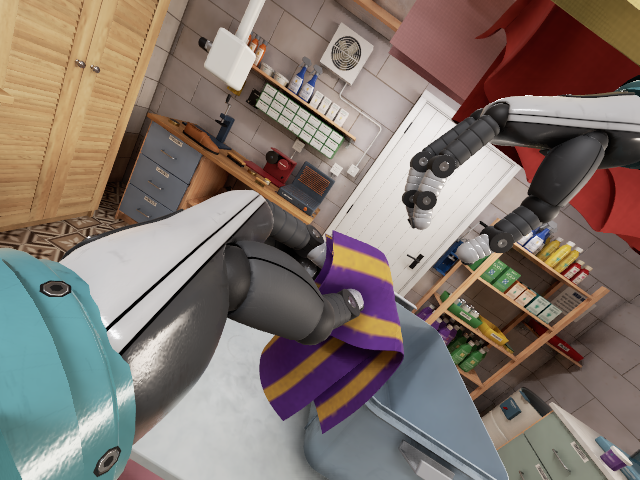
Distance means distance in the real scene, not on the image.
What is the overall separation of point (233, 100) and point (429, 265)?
2.132 m

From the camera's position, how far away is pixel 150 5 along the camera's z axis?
1.372 meters

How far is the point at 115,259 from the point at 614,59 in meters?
0.639

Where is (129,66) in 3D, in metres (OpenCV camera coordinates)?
(-1.077, -0.981, 1.471)

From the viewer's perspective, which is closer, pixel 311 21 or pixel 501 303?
pixel 311 21

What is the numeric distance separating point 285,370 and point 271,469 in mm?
382

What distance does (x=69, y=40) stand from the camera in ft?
3.819

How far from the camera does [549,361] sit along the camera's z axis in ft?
7.857

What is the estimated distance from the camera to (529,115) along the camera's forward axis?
0.533ft

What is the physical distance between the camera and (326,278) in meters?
0.156

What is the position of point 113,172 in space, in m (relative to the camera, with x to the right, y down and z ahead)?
(-1.863, -0.609, 2.347)

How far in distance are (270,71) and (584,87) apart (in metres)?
2.007

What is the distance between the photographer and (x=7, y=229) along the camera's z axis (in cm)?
146.2

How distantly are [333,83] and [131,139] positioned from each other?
5.983 ft

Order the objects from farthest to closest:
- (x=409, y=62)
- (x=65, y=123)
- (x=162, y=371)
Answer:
(x=65, y=123), (x=409, y=62), (x=162, y=371)

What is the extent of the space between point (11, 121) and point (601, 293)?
3.558 metres

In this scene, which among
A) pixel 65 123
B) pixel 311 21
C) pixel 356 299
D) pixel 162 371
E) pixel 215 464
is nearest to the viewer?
pixel 162 371

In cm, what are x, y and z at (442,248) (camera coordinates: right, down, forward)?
(100.5, 7.0, 213.5)

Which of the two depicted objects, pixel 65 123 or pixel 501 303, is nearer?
pixel 65 123

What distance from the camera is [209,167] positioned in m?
1.929

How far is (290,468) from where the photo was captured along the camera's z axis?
1.563ft

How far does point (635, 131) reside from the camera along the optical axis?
0.157 metres

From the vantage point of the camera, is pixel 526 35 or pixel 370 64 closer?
pixel 526 35
